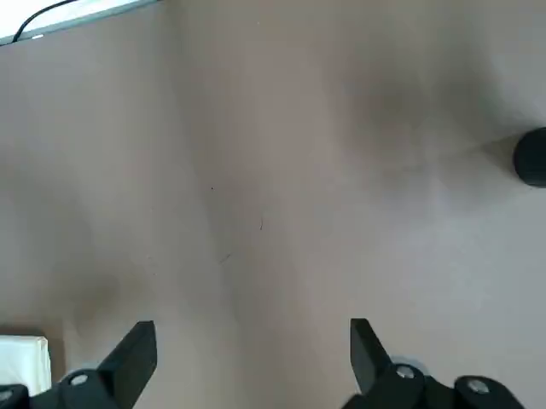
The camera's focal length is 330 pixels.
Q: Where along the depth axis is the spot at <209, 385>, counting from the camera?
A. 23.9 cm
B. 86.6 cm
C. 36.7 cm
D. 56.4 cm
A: D.
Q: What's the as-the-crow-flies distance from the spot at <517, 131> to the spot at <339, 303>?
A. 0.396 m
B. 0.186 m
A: A.
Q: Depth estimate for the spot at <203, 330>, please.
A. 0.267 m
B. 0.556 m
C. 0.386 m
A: B.
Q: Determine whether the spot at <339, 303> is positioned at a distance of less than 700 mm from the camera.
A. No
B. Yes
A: B.
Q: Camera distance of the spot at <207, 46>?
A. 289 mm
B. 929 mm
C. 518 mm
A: C.
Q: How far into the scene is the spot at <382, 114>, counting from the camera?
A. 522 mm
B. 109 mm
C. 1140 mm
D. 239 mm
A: A.
